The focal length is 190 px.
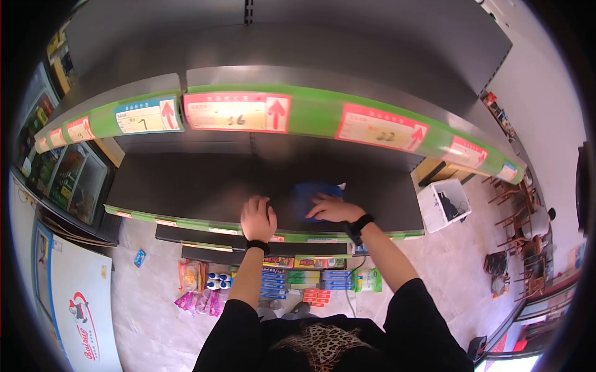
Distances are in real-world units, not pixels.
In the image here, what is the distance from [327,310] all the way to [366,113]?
4.569 feet

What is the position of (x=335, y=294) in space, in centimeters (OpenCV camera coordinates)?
(25.5, 77.8, 124.3)

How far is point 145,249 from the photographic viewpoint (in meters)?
1.142

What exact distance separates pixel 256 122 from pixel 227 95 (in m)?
0.035

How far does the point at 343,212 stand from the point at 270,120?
34.0 cm

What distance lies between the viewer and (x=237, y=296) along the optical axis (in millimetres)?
289

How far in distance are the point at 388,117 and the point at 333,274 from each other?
1.225 m

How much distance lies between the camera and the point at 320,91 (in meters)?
0.129

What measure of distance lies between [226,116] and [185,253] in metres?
1.327

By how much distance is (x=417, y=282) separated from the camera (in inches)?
11.69

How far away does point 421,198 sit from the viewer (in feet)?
5.213

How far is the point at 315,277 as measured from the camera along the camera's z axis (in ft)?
4.040

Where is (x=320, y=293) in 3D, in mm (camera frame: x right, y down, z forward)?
(137, 724, 1193)

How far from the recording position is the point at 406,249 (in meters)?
1.483

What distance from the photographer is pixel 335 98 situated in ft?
0.438

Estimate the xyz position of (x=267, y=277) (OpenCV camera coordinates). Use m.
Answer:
(-0.235, 0.614, 1.221)

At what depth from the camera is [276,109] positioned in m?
0.139
